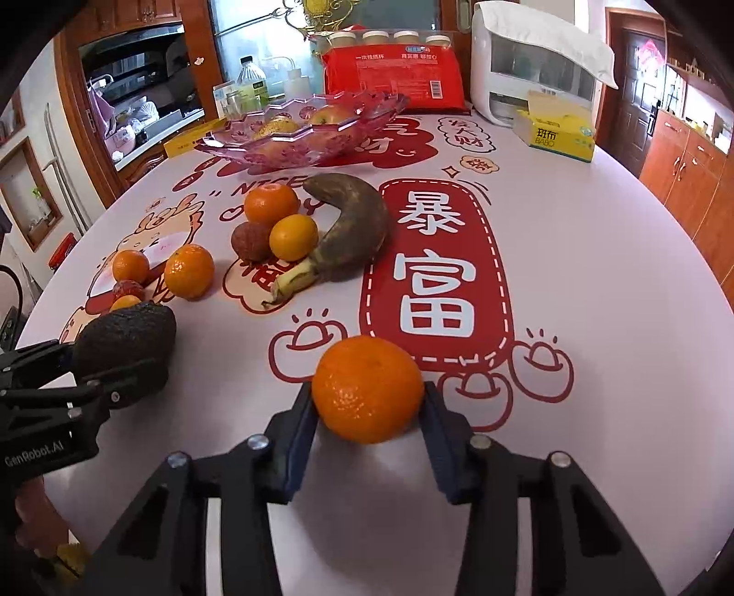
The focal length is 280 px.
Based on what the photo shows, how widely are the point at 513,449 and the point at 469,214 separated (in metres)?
0.187

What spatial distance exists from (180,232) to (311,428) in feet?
0.894

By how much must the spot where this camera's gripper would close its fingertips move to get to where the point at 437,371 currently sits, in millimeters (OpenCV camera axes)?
(34, -8, 8)

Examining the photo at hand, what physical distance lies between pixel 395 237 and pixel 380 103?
275 mm

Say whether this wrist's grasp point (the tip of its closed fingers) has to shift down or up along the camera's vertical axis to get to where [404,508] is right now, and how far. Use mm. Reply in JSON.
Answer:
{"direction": "down", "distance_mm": 46}

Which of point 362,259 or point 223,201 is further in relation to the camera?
point 223,201

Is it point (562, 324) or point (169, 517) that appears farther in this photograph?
point (562, 324)

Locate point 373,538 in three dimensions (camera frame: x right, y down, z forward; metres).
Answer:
(0.002, 0.094, 0.091)

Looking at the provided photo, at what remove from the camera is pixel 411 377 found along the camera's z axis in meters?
0.106

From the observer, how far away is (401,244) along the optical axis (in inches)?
7.78

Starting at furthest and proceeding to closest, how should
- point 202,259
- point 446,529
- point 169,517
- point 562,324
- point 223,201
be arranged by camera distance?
point 223,201 > point 202,259 > point 562,324 > point 446,529 > point 169,517

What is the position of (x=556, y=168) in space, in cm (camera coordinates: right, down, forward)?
(27.1, -21.1, 29.5)

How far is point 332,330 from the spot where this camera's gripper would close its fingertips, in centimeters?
4.5

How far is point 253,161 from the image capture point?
24.7 centimetres

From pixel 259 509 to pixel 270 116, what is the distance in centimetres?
49.4

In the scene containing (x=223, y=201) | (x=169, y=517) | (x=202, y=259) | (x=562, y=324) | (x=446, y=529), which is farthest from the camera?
(x=223, y=201)

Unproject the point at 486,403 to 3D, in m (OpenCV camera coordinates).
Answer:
(0.058, 0.043, 0.124)

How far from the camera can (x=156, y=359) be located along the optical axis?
0.121 meters

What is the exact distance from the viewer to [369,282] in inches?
6.95

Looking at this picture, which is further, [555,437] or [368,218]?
[368,218]

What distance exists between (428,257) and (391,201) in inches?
3.22

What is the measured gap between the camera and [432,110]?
0.461 metres

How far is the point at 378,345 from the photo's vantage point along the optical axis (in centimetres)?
11.2

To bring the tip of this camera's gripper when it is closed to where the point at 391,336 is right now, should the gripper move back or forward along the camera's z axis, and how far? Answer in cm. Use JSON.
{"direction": "forward", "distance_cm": 2.2}

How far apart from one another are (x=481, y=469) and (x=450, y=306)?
0.108 metres

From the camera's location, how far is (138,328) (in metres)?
0.122

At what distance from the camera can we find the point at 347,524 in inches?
3.76
